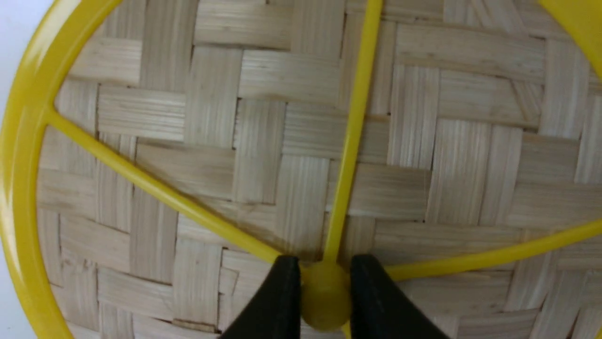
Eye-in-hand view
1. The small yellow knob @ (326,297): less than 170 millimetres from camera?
Yes
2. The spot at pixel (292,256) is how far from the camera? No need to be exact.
117 millimetres
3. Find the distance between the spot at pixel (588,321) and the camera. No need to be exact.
142 millimetres
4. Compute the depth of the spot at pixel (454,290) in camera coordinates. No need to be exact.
134 millimetres
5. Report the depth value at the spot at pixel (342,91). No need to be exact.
121 millimetres
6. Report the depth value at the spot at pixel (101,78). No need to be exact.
129 millimetres
